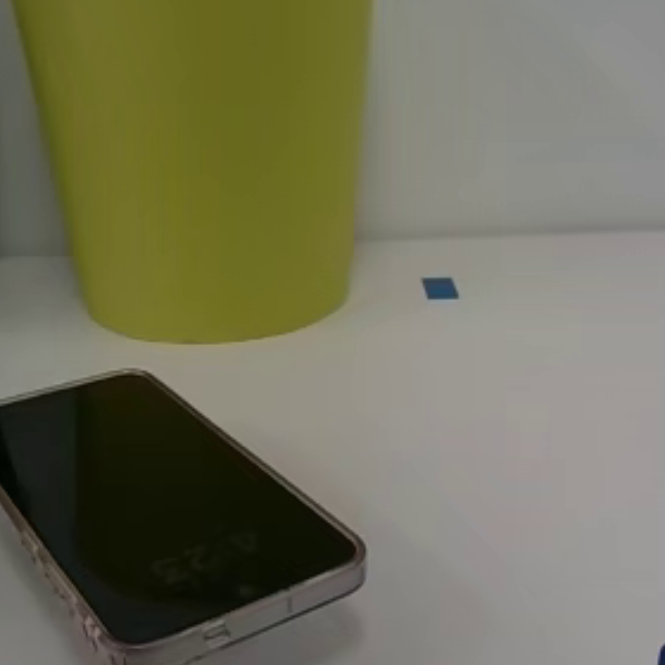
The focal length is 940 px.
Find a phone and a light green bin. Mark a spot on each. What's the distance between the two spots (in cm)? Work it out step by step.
Phone: at (148, 528), depth ≈ 27.6 cm
Light green bin: at (198, 72), depth ≈ 42.7 cm
Difference in the image plane ≈ 19.0 cm
Depth difference = 42.7 - 27.6 = 15.1 cm
Straight-line distance = √(difference in the image plane² + depth difference²) = √(19.0² + 15.1²) = 24.3 cm
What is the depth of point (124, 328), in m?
0.512
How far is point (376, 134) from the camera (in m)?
0.625
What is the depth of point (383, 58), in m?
0.601
